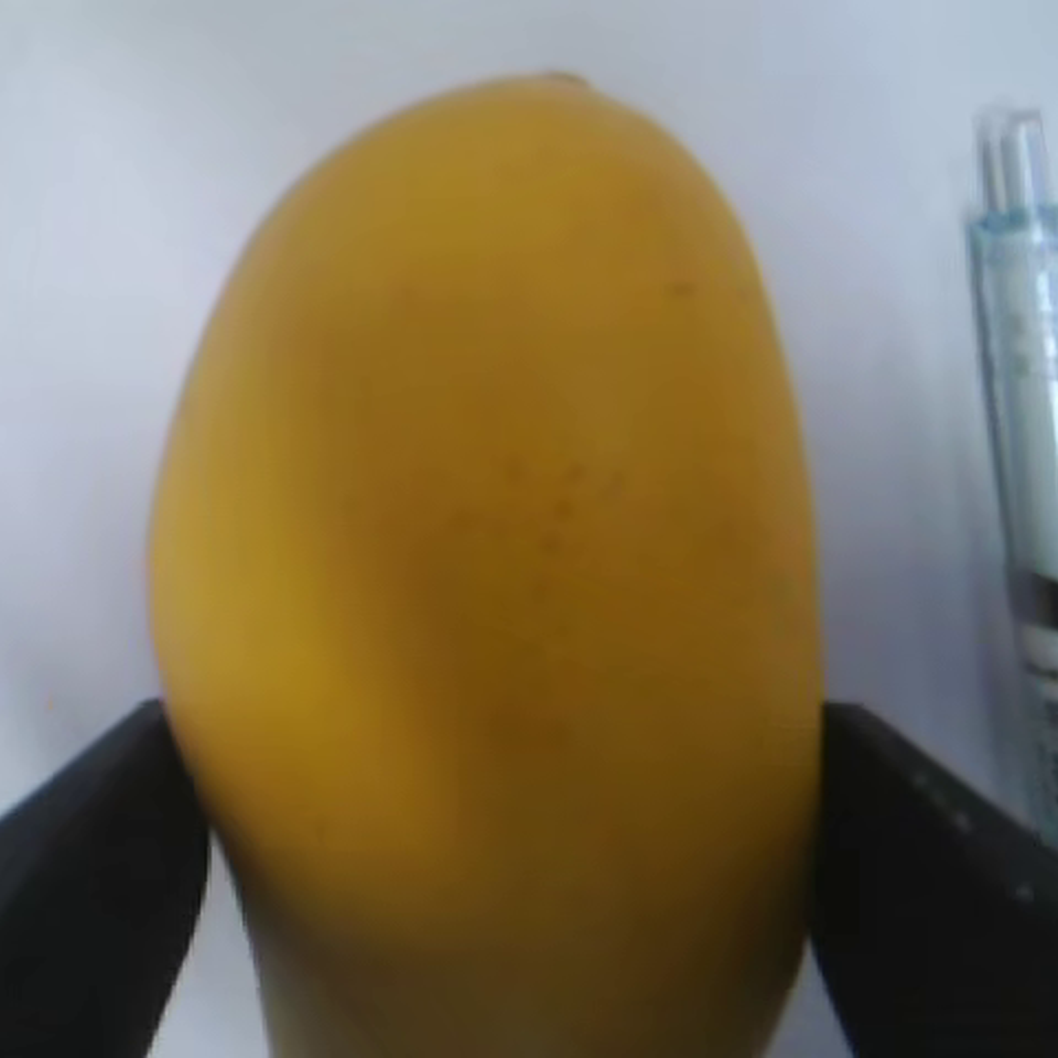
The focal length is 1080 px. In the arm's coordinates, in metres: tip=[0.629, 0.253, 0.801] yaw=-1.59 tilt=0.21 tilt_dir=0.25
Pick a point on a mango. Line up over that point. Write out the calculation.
Mango: at (488, 574)
Going straight down, the gripper lands at: (501, 809)
Error right in the image ≈ -0.001 m
Error up in the image ≈ 0.036 m
Image right, in the arm's axes = (cos(yaw), sin(yaw)) = (cos(-1.59), sin(-1.59)) = (-0.019, -1.000)
Image up, in the arm's axes = (-sin(yaw), cos(yaw)) = (1.000, -0.019)
Move = error right × image right + error up × image up = -0.001 × (-0.019, -1.000) + 0.036 × (1.000, -0.019) = (0.036, 0.000) m
New position = tip + move = (0.629, 0.253) + (0.036, 0.000) = (0.665, 0.253) m
Length of the move = √(0.036² + 0.000²) = 0.036 m
Lined up to begin with (within 0.02 m)? 0.036 ≥ 0.02, so no
